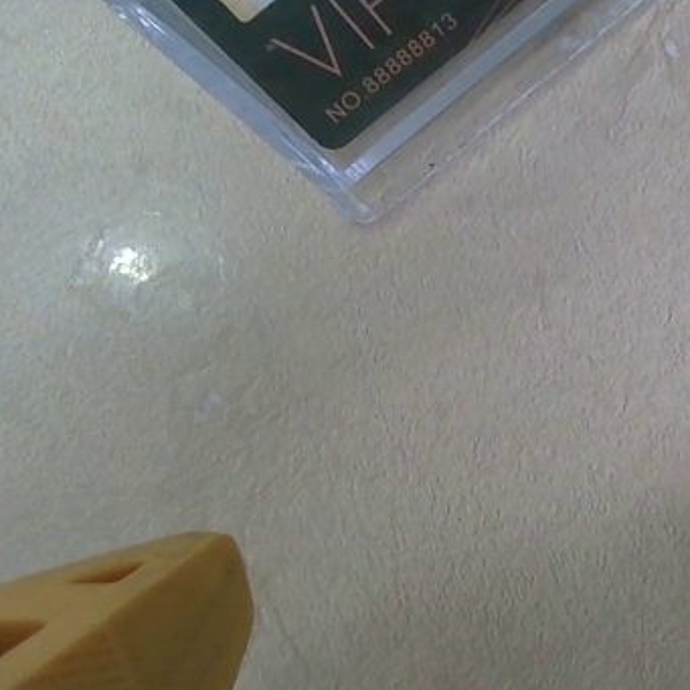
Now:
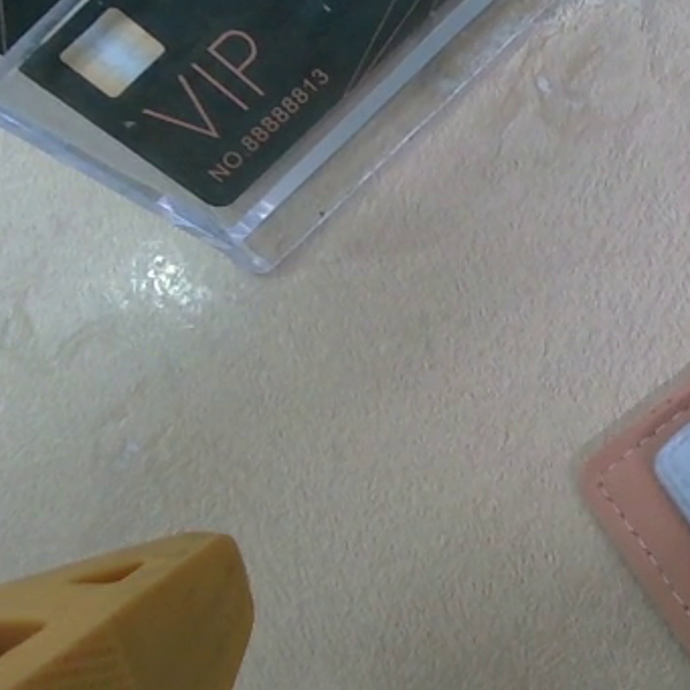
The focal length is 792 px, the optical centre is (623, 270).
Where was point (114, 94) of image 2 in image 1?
[245, 19]
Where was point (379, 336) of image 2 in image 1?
[490, 294]
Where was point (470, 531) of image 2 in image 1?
[584, 498]
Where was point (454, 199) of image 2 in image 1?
[574, 158]
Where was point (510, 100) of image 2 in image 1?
[636, 61]
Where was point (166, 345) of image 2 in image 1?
[255, 293]
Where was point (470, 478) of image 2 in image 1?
[586, 444]
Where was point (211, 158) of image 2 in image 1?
[330, 97]
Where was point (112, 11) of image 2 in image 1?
out of view
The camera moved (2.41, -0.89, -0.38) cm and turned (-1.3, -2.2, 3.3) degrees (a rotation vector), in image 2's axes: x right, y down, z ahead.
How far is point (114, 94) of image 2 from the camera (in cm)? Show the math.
In image 1: (245, 19)
Lens distortion: too large to triangulate
Depth by eye ≈ 11.3 cm
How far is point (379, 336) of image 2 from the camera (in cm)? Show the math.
In image 1: (490, 294)
Lens distortion: small
Without the rotation = (490, 294) rotated by (1.3, 2.2, -3.3) degrees = (522, 283)
Parallax in x = 522 − 379 = 143 px
Pixels from centre = 522 − 623 = -101 px
Depth = (focal length × move right − pixels from centre × move ahead) ÷ parallax = (792 × 2.41 − (-101) × (-0.38)) ÷ 143 = (1908.72 − 38.38) ÷ 143 = 1870.34 ÷ 143 = 13.1 cm
